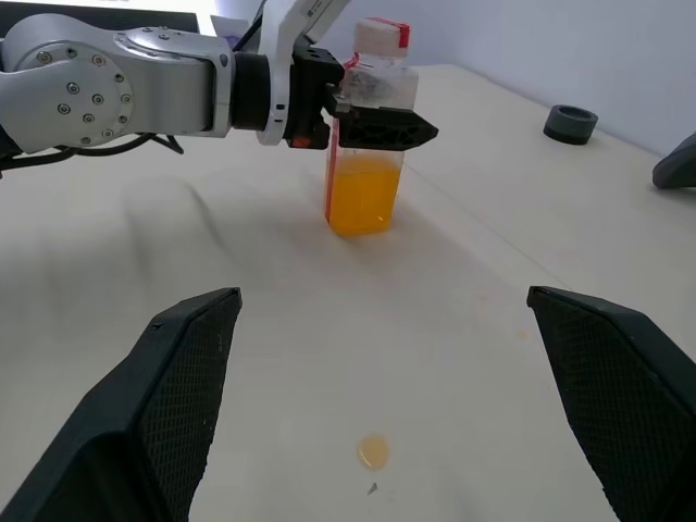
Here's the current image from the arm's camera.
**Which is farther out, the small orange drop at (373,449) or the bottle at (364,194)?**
The bottle.

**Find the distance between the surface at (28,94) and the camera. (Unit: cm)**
21.6 cm.

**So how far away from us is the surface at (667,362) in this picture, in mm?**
65 mm.

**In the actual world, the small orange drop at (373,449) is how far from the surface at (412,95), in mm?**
230 mm.

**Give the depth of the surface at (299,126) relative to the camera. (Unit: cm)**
29.5 cm.

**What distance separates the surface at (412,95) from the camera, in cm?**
29.6 cm.

